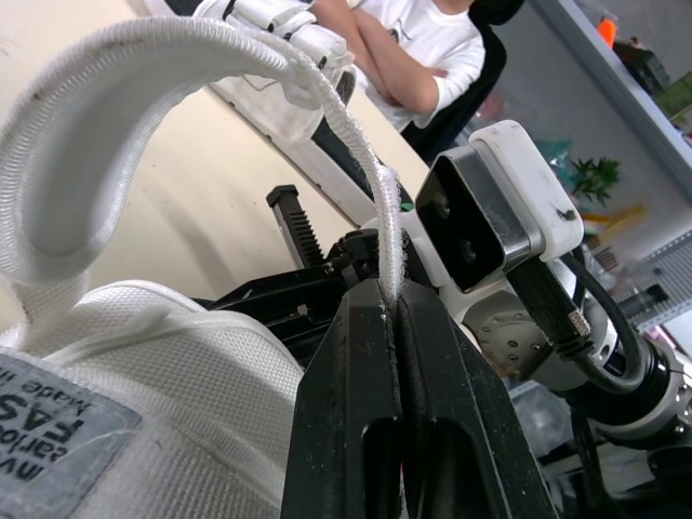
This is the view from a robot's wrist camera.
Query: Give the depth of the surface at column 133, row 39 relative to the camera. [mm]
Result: 67 millimetres
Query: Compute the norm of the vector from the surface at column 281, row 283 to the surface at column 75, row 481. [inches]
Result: 3.6 inches
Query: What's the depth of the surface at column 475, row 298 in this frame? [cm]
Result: 17.3 centimetres
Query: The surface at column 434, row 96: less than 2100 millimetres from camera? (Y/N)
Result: Y
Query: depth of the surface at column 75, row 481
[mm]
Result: 69 millimetres
